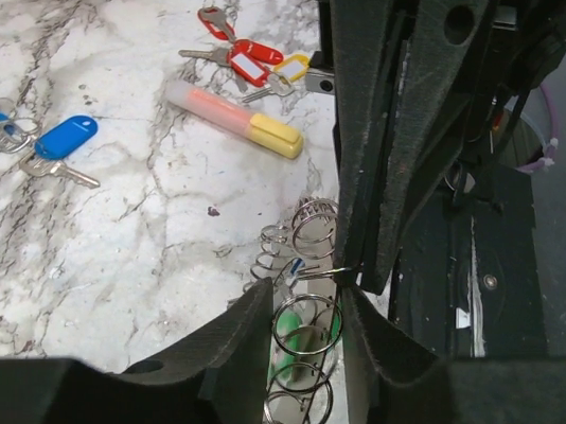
the blue key at (x=62, y=141) long side ... 4.8 cm
viewer distance to the yellow tag at (x=293, y=68) ... 40.2 cm
distance from camera to the blue key at (x=62, y=141) ... 29.5 cm
